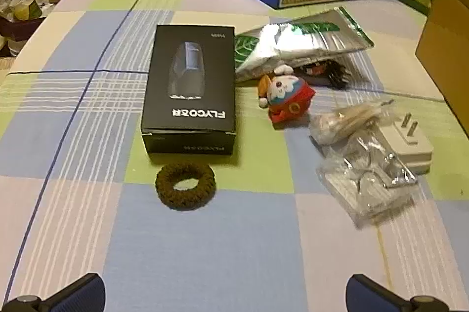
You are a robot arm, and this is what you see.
**Do you know how wide the black box is (centimeters)?**
7.7

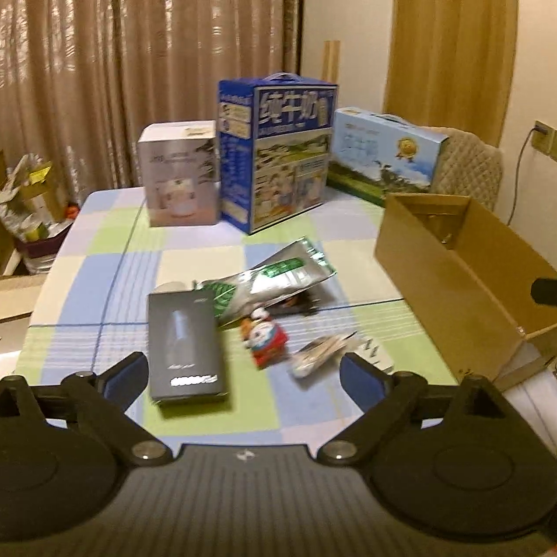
**Do you know how wide the black product box at (184,342) is (centimeters)?**
7.5

